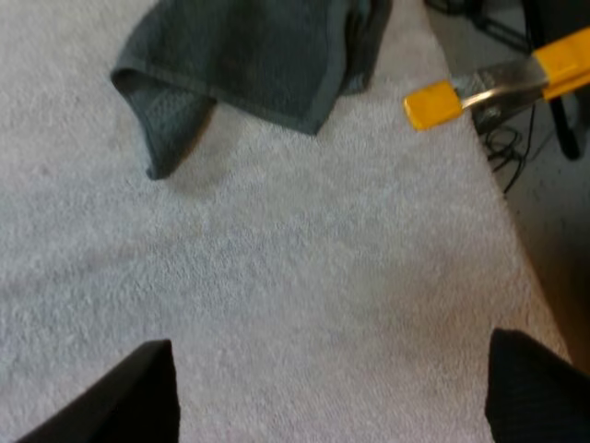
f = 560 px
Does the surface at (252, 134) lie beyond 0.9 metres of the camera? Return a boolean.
false
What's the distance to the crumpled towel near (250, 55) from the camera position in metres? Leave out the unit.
0.40
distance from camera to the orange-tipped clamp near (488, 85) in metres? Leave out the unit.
0.38
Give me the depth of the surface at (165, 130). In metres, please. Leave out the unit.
0.38
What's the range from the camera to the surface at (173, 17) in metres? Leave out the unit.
0.40
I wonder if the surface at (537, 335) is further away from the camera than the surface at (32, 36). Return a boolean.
false
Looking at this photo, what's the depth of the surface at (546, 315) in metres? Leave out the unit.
0.34
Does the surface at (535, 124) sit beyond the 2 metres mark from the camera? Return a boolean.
false
